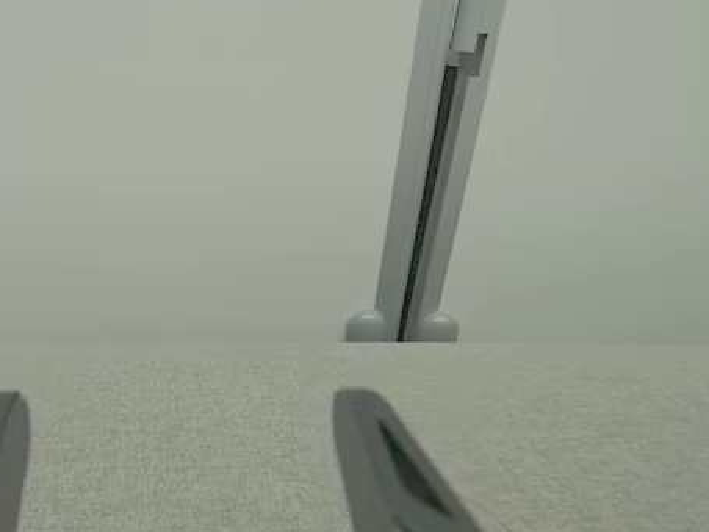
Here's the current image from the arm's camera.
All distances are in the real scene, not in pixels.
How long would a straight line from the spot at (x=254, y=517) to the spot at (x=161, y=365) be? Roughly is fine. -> 0.14 m
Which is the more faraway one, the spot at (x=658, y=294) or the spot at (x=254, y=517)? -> the spot at (x=658, y=294)
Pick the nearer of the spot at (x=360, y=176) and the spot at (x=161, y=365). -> the spot at (x=161, y=365)
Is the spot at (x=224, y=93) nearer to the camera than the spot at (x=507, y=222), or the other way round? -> the spot at (x=224, y=93)
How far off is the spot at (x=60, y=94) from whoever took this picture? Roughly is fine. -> 0.66 m
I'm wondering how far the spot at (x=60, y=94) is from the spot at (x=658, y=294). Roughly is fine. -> 0.63 m
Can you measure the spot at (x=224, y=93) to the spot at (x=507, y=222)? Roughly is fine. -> 0.31 m
